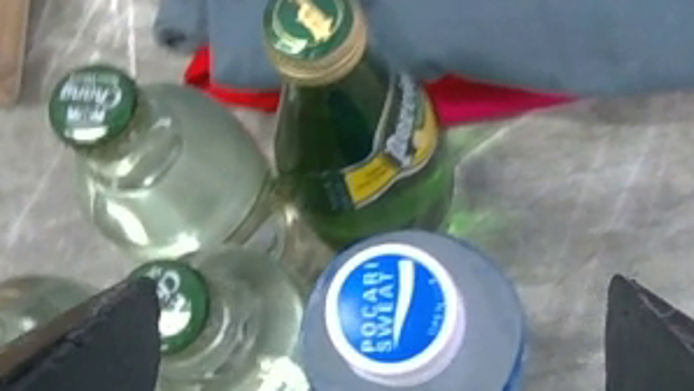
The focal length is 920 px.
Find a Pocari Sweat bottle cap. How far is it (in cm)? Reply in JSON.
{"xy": [394, 306], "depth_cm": 20.2}
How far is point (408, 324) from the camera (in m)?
0.201
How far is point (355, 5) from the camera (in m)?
0.251
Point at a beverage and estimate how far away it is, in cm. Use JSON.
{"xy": [362, 159], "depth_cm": 30.1}
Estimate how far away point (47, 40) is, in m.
0.468
